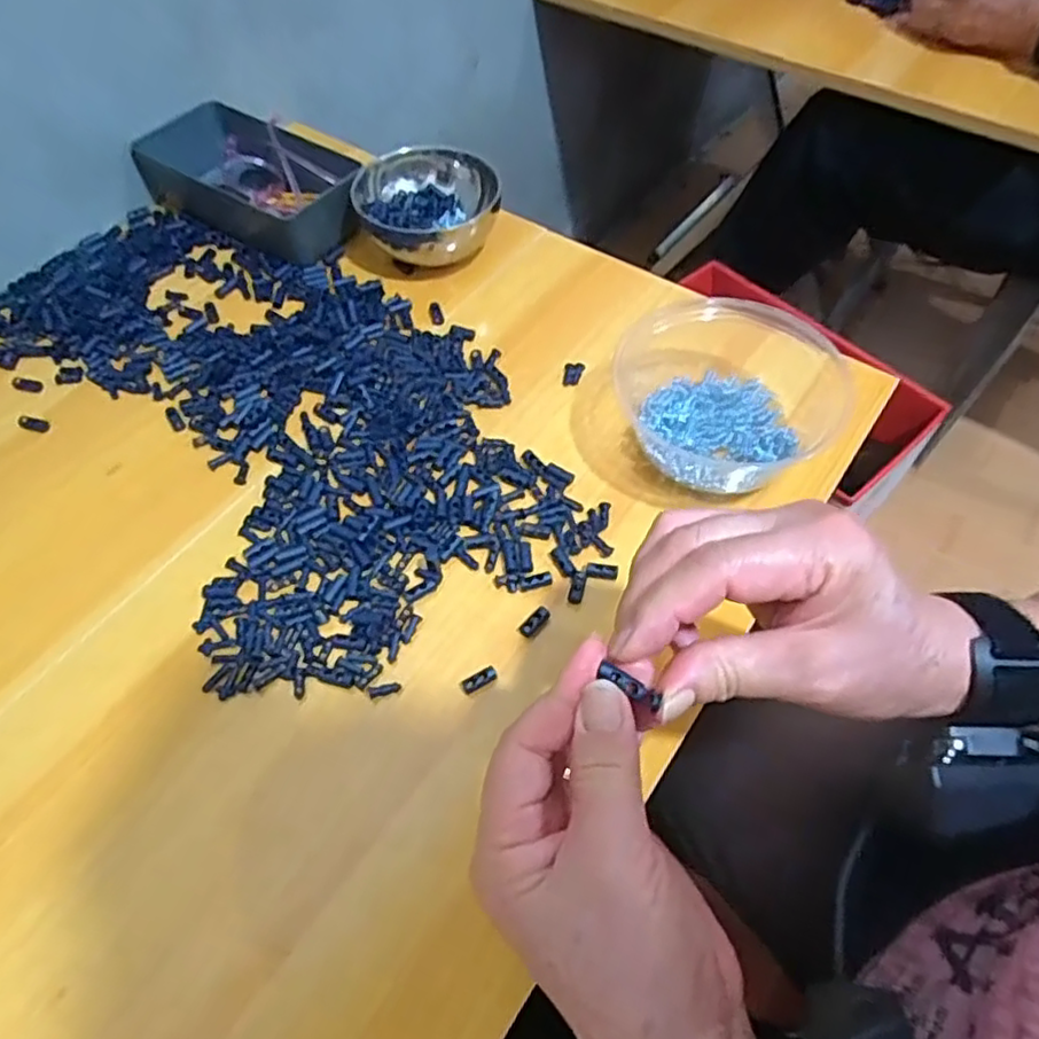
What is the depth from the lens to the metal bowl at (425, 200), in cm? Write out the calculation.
Edges: (350, 200), (501, 200)
True size across the view ≈ 11.8 cm
Size in pixels = 501 - 350 = 151 px
Focal length ≈ 720 px
Depth = focal length * true size / size in pixels = 720 * 11.8 / 151 = 56.3 cm
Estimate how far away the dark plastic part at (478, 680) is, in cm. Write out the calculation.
Edges: (461, 690), (496, 671)
True size across the view ≈ 2.1 cm
Size in pixels = sqrt((496 - 461)^2 + (690 - 671)^2) = 40 px
Depth = focal length * true size / size in pixels = 720 * 2.1 / 40 = 37.8 cm
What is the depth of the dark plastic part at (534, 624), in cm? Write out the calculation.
Edges: (548, 609), (522, 636)
True size across the view ≈ 2.1 cm
Size in pixels = sqrt((548 - 522)^2 + (636 - 609)^2) = 37 px
Depth = focal length * true size / size in pixels = 720 * 2.1 / 37 = 40.9 cm
